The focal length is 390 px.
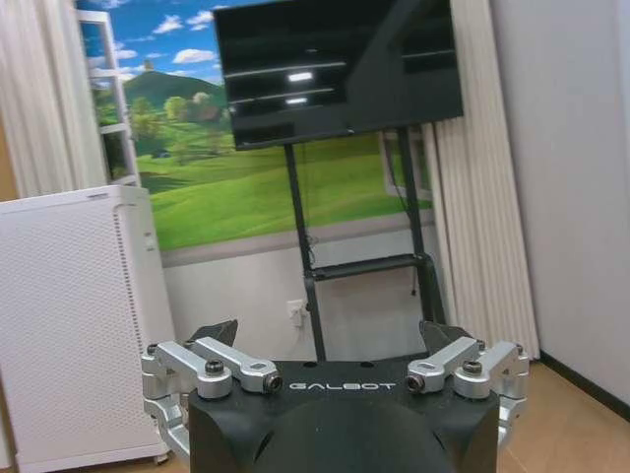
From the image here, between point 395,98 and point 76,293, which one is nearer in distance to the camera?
point 76,293

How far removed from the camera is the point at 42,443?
142.3 centimetres

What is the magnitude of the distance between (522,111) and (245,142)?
116.4 centimetres

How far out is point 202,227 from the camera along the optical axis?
6.175 ft

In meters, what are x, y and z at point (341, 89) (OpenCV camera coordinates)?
(0.129, -0.616, 1.571)

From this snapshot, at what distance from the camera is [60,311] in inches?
54.22

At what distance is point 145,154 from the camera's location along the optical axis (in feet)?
6.078

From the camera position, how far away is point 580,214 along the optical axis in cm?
137.9

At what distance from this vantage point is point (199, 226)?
188.2 cm

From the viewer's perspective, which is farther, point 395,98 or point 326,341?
point 326,341

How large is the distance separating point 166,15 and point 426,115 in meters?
1.292

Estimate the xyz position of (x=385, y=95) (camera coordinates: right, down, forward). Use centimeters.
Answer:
(31.2, -59.5, 158.1)

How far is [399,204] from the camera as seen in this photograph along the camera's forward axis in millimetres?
1865

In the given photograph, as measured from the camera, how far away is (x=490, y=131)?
5.535 feet

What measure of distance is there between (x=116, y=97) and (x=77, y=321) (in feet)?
3.542

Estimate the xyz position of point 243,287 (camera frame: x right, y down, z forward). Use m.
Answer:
(-0.325, 0.235, 1.908)

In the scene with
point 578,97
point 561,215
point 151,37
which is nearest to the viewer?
point 578,97

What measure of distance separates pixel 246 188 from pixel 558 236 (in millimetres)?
1360

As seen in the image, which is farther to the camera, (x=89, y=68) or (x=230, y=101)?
(x=89, y=68)

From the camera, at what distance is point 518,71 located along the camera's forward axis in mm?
1580

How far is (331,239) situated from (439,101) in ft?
2.545

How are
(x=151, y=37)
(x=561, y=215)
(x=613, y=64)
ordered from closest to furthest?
1. (x=613, y=64)
2. (x=561, y=215)
3. (x=151, y=37)

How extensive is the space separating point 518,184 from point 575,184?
1.187 feet
